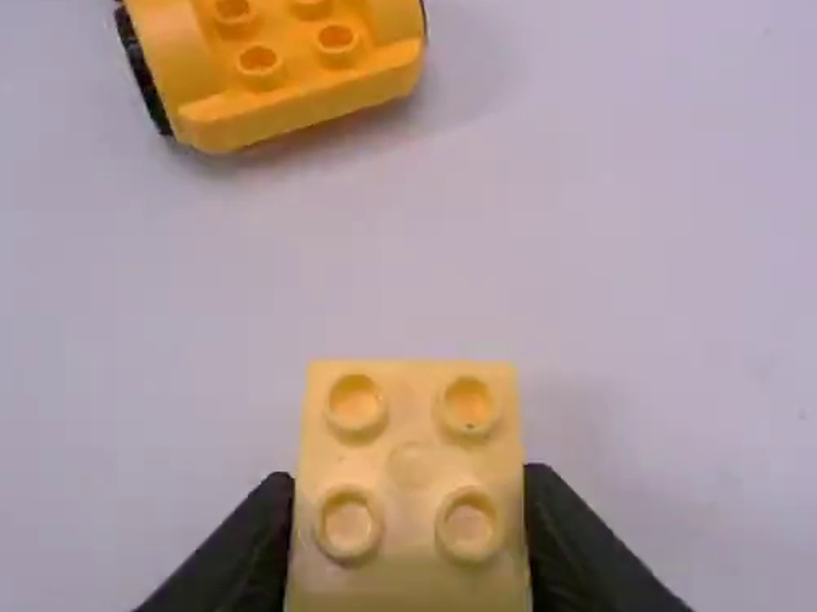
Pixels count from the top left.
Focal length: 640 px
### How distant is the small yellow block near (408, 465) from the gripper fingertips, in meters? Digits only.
0.010

